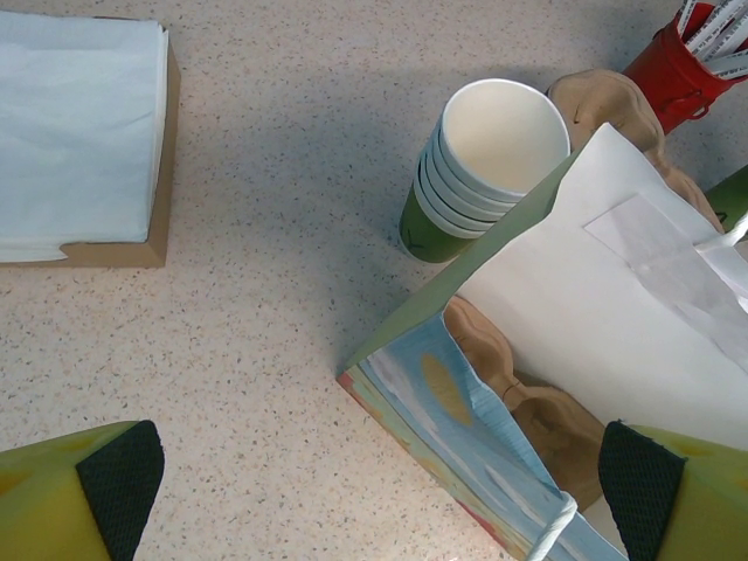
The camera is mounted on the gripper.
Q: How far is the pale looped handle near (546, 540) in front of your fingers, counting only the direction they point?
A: 10 mm
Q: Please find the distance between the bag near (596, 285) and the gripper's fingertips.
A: 208 mm
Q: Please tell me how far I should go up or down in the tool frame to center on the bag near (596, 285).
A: 47 mm down
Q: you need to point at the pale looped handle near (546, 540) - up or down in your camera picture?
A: Down
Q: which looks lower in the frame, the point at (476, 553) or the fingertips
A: The point at (476, 553)
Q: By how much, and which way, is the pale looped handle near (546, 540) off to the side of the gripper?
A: 45 mm right
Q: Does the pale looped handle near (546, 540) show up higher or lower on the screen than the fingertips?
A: Lower
